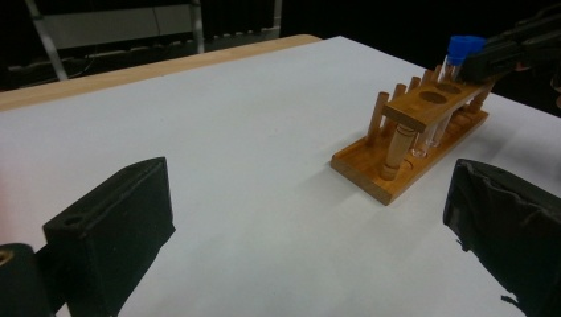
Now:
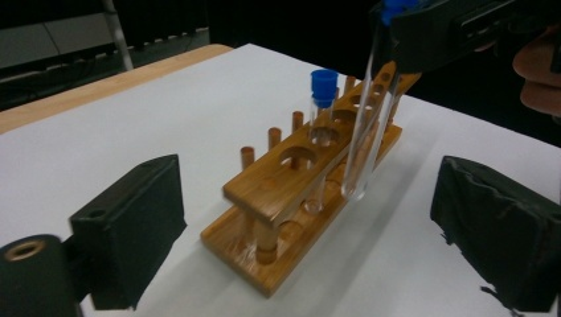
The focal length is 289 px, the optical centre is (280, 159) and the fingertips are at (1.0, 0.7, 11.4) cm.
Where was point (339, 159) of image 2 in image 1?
[462, 103]
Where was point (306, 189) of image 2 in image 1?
[443, 115]
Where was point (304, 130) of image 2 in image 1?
[432, 83]
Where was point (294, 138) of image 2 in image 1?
[425, 87]
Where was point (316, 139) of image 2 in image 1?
[444, 89]
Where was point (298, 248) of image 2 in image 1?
[410, 176]
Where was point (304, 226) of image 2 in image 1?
[413, 163]
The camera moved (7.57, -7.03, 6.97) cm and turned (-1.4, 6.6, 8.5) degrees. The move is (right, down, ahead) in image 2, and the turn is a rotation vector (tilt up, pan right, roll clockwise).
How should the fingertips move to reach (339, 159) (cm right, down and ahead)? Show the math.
In image 1: (462, 103)
Lens distortion: small
With the camera's turn undone = (462, 103) rotated by (1.4, -6.6, -8.5) degrees = (410, 77)
Parallax in y = 77 - 159 = -82 px
Pixels from centre = 77 - 159 = -82 px
Depth = (focal length * move down - pixels from centre * move ahead) / parallax = (289 * (-7.03) - (-82) * 6.97) / (-82) = (-2031.67 - (-571.54)) / (-82) = -1460.13 / (-82) = 17.8 cm
Right of the camera = (x - centre x) * depth / focal length = (339 - 280) * 17.8 / 289 = 3.6 cm
Down from the camera = (y - centre y) * depth / focal length = (159 - 159) * 17.8 / 289 = 0.0 cm
From the fingertips = (right, down, depth) - fingertips = (3.6, 0.0, 17.8) - (1.0, 0.7, 11.4) = (2.6, -0.7, 6.4) cm
Between the fingers? no
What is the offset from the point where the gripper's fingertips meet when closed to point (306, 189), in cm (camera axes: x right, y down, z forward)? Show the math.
In image 1: (443, 115)
Lens distortion: small
With the camera's turn undone = (443, 115) rotated by (1.4, -6.6, -8.5) degrees = (394, 90)
Parallax in y = 90 - 189 = -99 px
Pixels from centre = 90 - 159 = -69 px
Depth = (focal length * move down - pixels from centre * move ahead) / parallax = (289 * (-7.03) - (-69) * 6.97) / (-99) = (-2031.67 - (-480.93)) / (-99) = -1550.74 / (-99) = 15.7 cm
Right of the camera = (x - centre x) * depth / focal length = (306 - 280) * 15.7 / 289 = 1.4 cm
Down from the camera = (y - centre y) * depth / focal length = (189 - 159) * 15.7 / 289 = 1.6 cm
From the fingertips = (right, down, depth) - fingertips = (1.4, 1.6, 15.7) - (1.0, 0.7, 11.4) = (0.4, 0.9, 4.3) cm
Between the fingers? no
